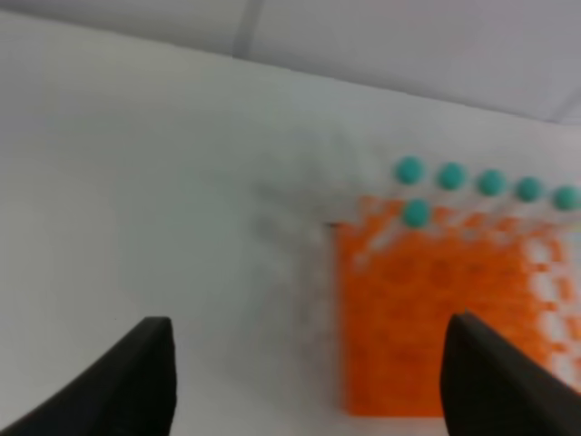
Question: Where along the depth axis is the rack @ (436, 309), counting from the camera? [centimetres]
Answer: The rack @ (436, 309) sits about 46.9 centimetres away.

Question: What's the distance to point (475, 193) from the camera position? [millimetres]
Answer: About 452 millimetres.

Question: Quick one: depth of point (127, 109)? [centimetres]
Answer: The camera is 49.3 centimetres from point (127, 109).

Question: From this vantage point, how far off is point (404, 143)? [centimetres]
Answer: 60.2 centimetres from the camera.

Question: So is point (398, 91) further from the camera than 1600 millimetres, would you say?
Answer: No.

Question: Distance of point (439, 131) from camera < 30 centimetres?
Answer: No.

